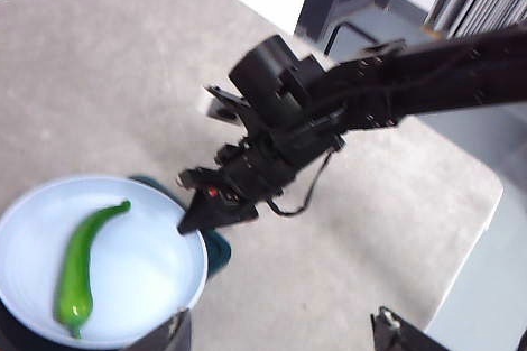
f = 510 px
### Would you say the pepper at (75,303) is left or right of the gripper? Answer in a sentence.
The lateral correction needed for the pepper at (75,303) is to the left.

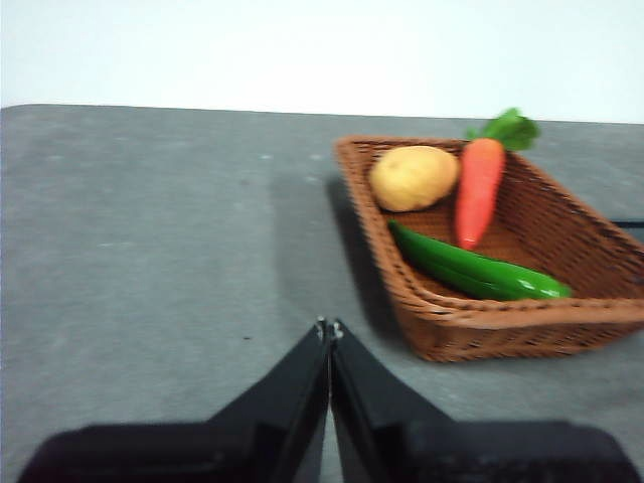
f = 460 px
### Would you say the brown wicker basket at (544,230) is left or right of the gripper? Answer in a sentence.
The lateral correction needed for the brown wicker basket at (544,230) is to the right.

